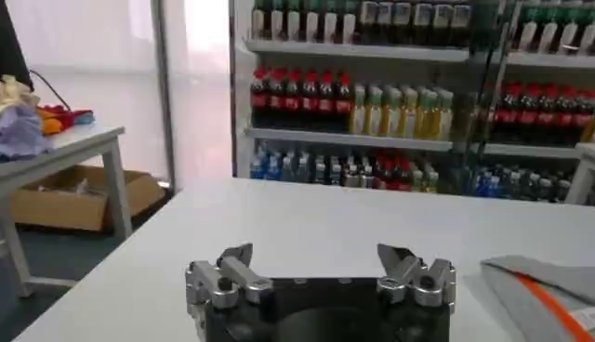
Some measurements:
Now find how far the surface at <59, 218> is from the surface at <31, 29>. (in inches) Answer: 47.7 in.
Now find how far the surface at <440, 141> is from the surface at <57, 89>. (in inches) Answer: 94.0 in.
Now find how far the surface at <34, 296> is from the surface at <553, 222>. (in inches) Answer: 78.4 in.
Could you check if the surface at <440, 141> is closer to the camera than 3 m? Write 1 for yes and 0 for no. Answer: 1
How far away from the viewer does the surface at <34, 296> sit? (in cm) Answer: 144.9 cm.
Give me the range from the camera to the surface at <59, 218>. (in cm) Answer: 184.5 cm.
